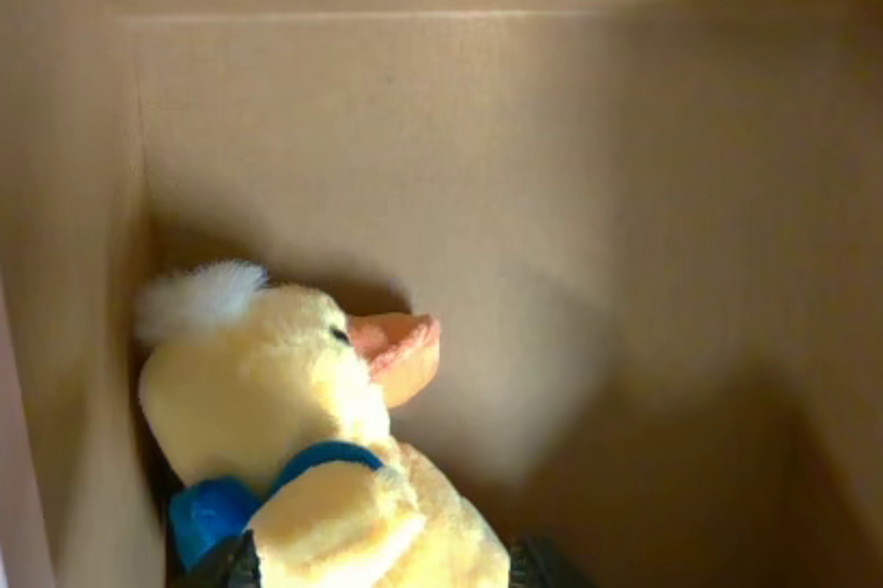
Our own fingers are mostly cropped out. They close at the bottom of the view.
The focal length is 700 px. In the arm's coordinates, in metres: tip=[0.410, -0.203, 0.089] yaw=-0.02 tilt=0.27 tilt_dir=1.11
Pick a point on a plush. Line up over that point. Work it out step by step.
Plush: pixel (274, 375)
Going straight down, the gripper lands at: (367, 487)
Error right in the picture ≈ -0.016 m
Error up in the picture ≈ 0.013 m
Picture right, in the arm's axes = (cos(yaw), sin(yaw)) = (cos(-0.02), sin(-0.02)) = (1.000, -0.020)
Picture up, in the arm's axes = (-sin(yaw), cos(yaw)) = (0.020, 1.000)
Move = error right * picture right + error up * picture up = -0.016 * (1.000, -0.020) + 0.013 * (0.020, 1.000) = (-0.016, 0.013) m
Goal = tip + move = (0.410, -0.203) + (-0.016, 0.013) = (0.394, -0.190) m
Distance to move = sqrt((-0.016)^2 + 0.013^2) = 0.021 m
Lined up before the move (within 0.02 m)? 0.021 >= 0.02, so no
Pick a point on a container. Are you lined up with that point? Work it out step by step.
Container: pixel (685, 151)
Going straight down, the gripper lands at: (367, 487)
Error right in the picture ≈ 0.092 m
Error up in the picture ≈ 0.059 m
Picture right, in the arm's axes = (cos(yaw), sin(yaw)) = (cos(-0.02), sin(-0.02)) = (1.000, -0.020)
Picture up, in the arm's axes = (-sin(yaw), cos(yaw)) = (0.020, 1.000)
Move = error right * picture right + error up * picture up = 0.092 * (1.000, -0.020) + 0.059 * (0.020, 1.000) = (0.093, 0.057) m
Goal = tip + move = (0.410, -0.203) + (0.093, 0.057) = (0.503, -0.146) m
Distance to move = sqrt(0.093^2 + 0.057^2) = 0.109 m
Lined up (within 0.02 m)? 0.109 >= 0.02, so no
